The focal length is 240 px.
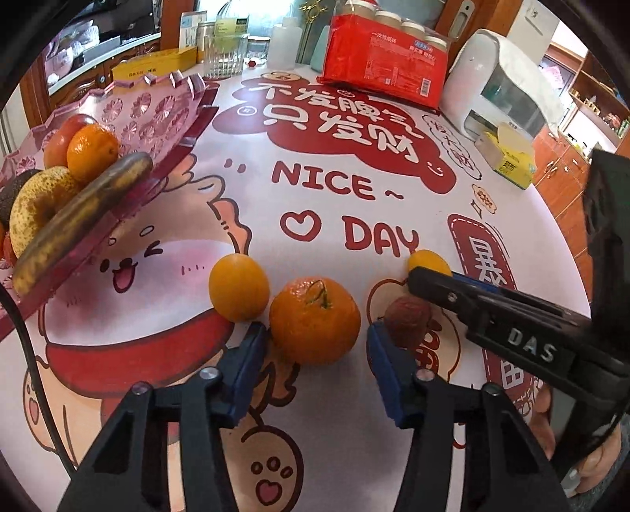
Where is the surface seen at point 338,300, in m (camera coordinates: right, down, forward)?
(0.011, 0.015, 0.109)

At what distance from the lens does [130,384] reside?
93mm

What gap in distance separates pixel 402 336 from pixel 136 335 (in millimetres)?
153

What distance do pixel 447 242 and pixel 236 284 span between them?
0.190 metres

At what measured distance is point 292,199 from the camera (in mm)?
183

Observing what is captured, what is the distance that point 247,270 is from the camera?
115 mm

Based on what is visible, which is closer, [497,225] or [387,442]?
[387,442]

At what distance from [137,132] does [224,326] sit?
0.670ft

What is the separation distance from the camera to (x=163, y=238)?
142 millimetres

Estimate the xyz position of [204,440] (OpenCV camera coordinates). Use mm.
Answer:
(-29, 45, 47)

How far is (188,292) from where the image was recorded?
0.424 feet

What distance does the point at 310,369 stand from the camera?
124mm

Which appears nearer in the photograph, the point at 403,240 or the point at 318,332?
the point at 318,332

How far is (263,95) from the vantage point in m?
0.281

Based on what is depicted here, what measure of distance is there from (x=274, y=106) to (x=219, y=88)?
0.389ft

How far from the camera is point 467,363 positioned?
0.145 m

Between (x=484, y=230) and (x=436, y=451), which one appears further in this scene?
(x=484, y=230)

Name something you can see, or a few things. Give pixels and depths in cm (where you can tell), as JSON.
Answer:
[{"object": "smaller smooth orange", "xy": [238, 287], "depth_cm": 11.0}, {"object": "wrinkled dark-red lychee-like fruit", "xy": [408, 321], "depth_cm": 12.4}, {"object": "large stemmed orange mandarin", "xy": [315, 319], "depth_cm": 10.2}, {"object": "scalloped pink glass fruit dish", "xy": [158, 106]}, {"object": "pink-and-red printed tablecloth", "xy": [354, 118], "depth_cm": 29.4}]
